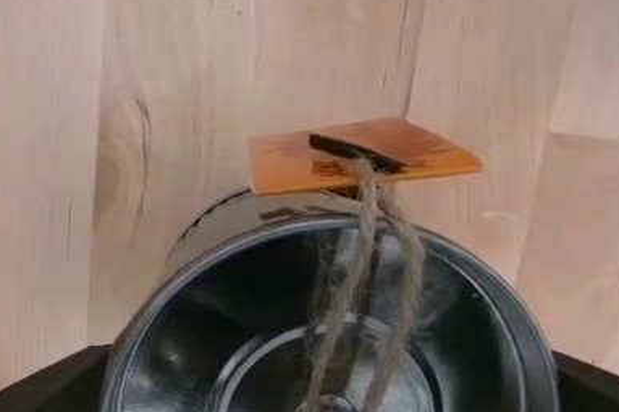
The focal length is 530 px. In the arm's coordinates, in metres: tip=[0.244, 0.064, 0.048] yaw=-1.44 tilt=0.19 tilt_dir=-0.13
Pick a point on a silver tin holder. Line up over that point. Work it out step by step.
Silver tin holder: at (330, 411)
Spot straight below the gripper: (314, 361)
Error right in the picture ≈ 0.000 m
Error up in the picture ≈ -0.001 m
Picture right, in the arm's axes = (cos(yaw), sin(yaw)) = (cos(-1.44), sin(-1.44)) = (0.130, -0.991)
Picture up, in the arm's axes = (-sin(yaw), cos(yaw)) = (0.991, 0.130)
Move = error right · picture right + error up · picture up = 0.000 · (0.130, -0.991) + (-0.001) · (0.991, 0.130) = (-0.001, 0.000) m
New position = tip + move = (0.244, 0.064) + (-0.001, 0.000) = (0.243, 0.064) m
Distance to move = √((-0.001)² + 0.000²) = 0.001 m
Lined up before moving (within 0.02 m)? 0.001 < 0.02, so yes
